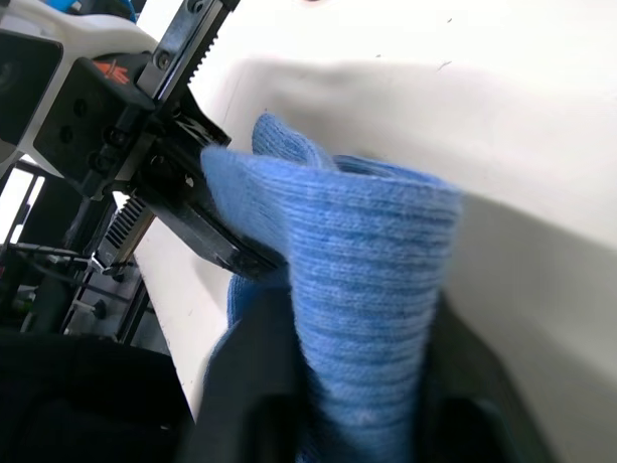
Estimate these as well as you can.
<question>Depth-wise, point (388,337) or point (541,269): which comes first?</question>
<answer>Point (388,337) is closest.</answer>
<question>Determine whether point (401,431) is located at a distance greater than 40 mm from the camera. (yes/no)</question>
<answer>Yes</answer>
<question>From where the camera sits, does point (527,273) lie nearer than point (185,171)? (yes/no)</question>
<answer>Yes</answer>
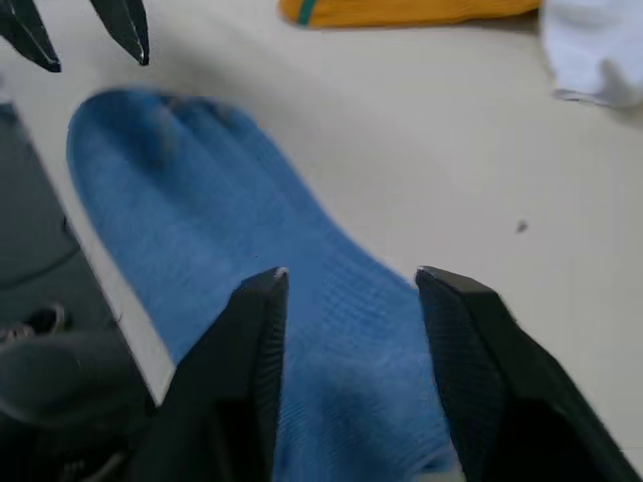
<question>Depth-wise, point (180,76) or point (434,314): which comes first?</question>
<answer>Point (434,314) is closest.</answer>
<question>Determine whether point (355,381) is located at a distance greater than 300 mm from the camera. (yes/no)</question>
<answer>No</answer>
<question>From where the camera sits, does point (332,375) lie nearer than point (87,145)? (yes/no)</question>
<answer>Yes</answer>
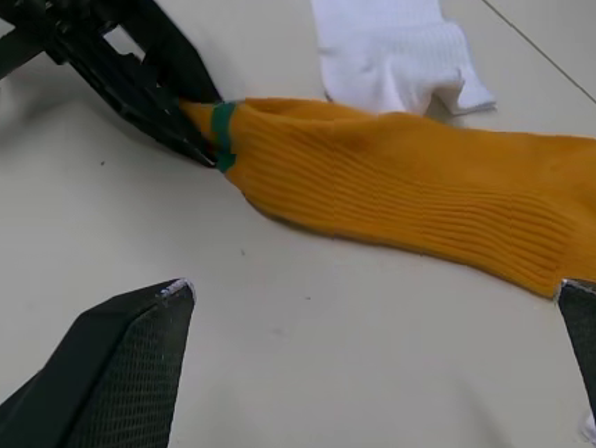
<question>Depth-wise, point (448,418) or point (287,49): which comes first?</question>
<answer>Point (448,418) is closest.</answer>
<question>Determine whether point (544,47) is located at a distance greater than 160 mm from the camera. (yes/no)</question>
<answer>Yes</answer>
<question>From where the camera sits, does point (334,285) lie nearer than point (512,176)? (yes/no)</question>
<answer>Yes</answer>
